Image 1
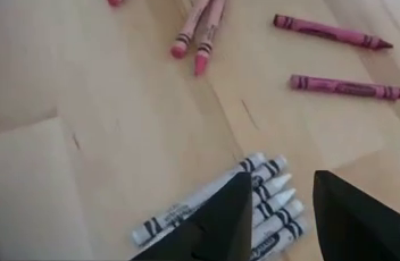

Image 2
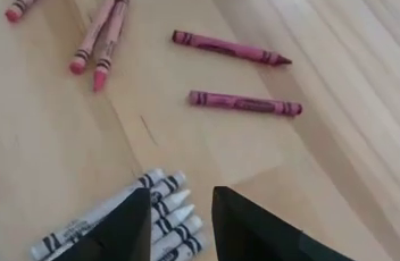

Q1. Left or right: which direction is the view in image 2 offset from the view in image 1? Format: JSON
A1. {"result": "right"}

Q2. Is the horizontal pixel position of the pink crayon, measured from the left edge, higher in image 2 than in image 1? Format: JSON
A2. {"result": "no"}

